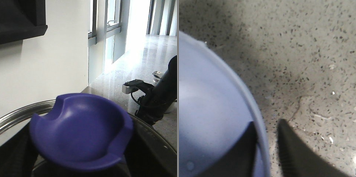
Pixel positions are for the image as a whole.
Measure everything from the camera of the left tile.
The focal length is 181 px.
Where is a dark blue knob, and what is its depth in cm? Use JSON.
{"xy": [81, 132], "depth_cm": 10.5}
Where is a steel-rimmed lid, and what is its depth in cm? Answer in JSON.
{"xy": [0, 125], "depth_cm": 16.9}
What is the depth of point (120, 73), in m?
1.020
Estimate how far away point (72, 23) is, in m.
0.649
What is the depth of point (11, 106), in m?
0.454
